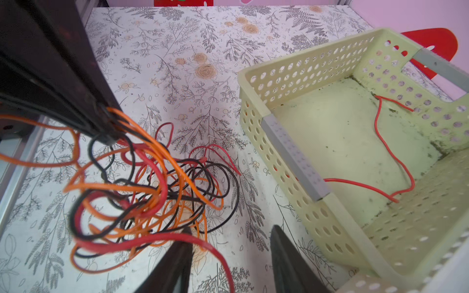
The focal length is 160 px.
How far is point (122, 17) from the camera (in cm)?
37.7
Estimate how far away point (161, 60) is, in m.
0.314
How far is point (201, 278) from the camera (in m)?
0.161
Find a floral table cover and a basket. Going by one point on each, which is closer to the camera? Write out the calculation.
Floral table cover: pixel (171, 55), depth: about 32.4 cm
Basket: pixel (310, 104), depth: about 28.3 cm
Comparison: 28.3 < 32.4
Closer to the camera: basket
